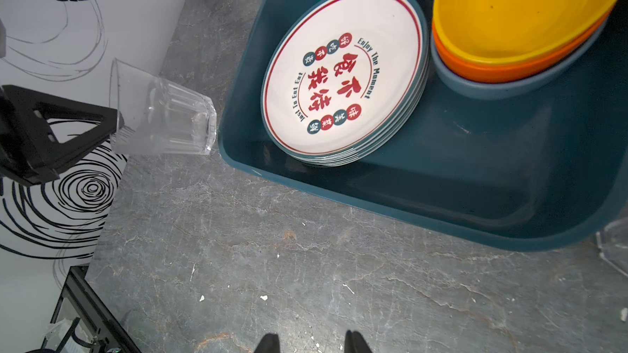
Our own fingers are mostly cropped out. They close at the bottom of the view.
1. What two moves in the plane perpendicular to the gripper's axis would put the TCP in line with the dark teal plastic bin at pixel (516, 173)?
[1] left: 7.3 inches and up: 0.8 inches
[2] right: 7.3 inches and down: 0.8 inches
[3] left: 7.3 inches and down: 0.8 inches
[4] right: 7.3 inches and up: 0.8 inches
4
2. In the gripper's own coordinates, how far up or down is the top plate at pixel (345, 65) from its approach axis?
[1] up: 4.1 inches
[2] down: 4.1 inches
1
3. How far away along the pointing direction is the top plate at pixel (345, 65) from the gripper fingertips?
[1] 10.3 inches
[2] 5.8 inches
1
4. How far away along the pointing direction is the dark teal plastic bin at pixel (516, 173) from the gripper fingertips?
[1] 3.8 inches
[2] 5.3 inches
2
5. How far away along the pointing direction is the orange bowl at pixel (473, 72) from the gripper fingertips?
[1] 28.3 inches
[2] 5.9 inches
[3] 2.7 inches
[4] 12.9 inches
2
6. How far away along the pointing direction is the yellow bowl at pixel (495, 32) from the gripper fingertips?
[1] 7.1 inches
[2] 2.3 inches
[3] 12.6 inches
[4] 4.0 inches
1
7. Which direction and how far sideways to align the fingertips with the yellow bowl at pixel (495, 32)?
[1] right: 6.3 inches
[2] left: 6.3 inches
1
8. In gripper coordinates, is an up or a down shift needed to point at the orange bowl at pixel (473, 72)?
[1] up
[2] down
1
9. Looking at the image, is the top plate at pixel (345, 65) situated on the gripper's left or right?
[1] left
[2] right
2
